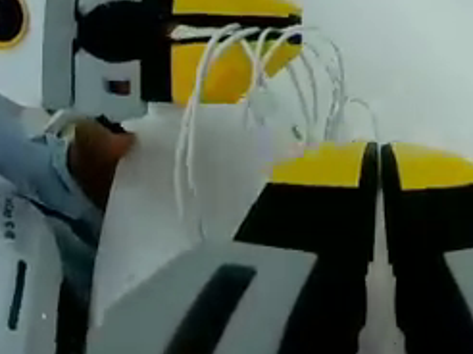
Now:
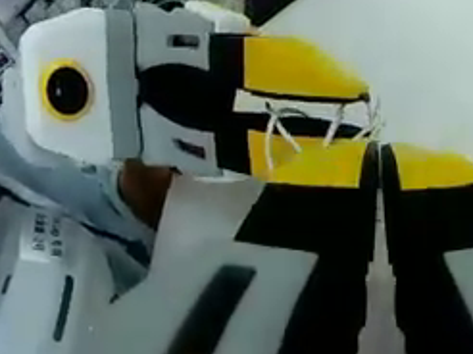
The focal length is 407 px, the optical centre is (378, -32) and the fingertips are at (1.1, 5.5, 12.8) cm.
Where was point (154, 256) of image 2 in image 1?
[103, 238]
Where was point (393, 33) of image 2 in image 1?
[357, 24]
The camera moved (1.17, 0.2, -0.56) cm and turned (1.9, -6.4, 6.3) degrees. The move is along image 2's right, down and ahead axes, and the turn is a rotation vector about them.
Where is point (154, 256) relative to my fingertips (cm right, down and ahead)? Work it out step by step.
Match in image 1: (103, 238)
Lens distortion: too large to triangulate
Depth by eye: about 19.5 cm
Right of the camera: about -15.4 cm
Down from the camera: about 19.8 cm
From the fingertips = (right, down, depth) - fingertips = (-15.4, 19.8, 19.5) - (1.1, 5.5, 12.8) = (-16.5, 14.3, 6.7) cm
If I closed now, would that point be between the fingertips? no
